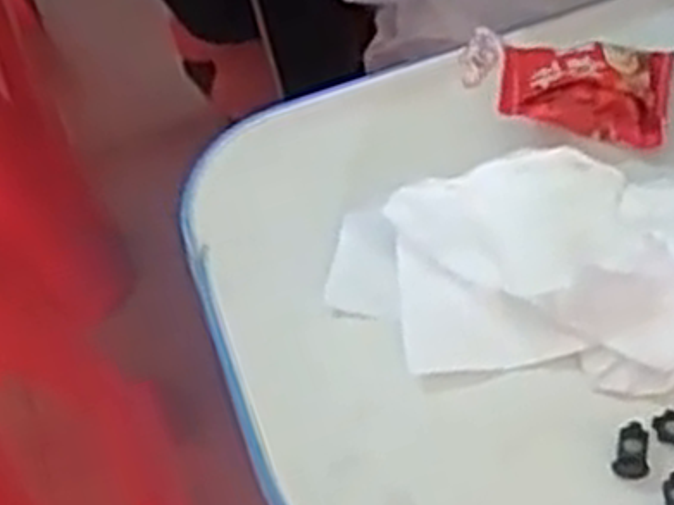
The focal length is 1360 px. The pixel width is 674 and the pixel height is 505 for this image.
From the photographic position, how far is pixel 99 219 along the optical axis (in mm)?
1121

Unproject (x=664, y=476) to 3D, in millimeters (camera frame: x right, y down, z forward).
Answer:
(92, 63, 373)

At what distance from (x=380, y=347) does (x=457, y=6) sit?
0.156m

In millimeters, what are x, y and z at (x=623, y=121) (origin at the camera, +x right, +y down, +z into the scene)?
(92, -42, 427)

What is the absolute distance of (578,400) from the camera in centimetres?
38.9

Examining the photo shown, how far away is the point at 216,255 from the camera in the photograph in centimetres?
43.3

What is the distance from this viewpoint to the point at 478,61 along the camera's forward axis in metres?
0.457

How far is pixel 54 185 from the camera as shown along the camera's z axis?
1094 millimetres

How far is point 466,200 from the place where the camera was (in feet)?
1.354

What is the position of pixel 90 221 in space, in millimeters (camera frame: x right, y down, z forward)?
(-191, -24, 1121)

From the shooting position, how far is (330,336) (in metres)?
0.414

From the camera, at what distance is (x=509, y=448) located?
38.6cm

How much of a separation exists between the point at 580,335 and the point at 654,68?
0.106 m

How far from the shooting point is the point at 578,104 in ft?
1.388

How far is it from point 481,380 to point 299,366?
0.182 ft
